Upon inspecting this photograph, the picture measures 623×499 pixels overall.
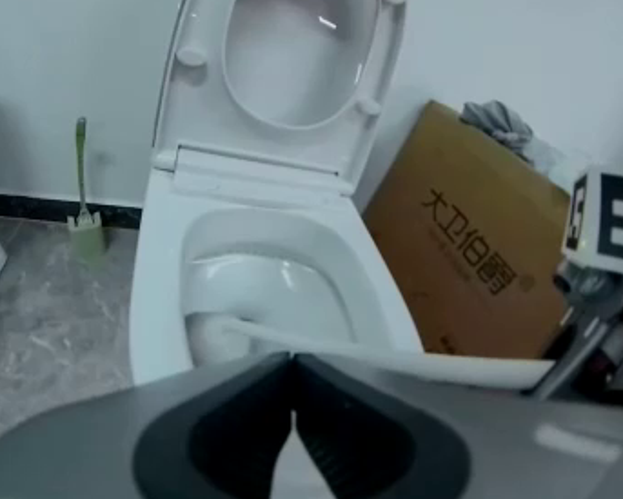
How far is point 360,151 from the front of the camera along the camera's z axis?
0.506 metres

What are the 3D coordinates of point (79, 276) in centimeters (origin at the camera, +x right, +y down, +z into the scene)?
(-65.3, 9.4, 62.5)

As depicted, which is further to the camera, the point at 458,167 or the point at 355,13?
the point at 458,167

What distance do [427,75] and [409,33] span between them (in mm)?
143

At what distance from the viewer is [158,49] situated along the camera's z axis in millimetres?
472

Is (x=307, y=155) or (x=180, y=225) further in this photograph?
(x=307, y=155)

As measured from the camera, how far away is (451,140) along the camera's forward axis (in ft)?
2.289

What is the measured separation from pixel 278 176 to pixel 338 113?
0.492 ft

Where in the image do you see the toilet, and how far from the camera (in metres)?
(262, 283), 0.544 metres

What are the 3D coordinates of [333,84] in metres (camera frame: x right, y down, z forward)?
(0.043, -0.291, 0.434)

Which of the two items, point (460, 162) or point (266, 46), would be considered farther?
point (460, 162)

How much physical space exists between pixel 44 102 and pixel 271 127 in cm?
63.4

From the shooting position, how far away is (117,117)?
55.0 cm

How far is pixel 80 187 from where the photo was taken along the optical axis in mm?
592

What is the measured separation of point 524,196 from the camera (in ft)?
1.734

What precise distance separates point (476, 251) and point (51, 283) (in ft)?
3.694

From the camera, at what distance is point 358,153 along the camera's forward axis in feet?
1.667

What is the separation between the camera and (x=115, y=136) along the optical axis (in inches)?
22.98
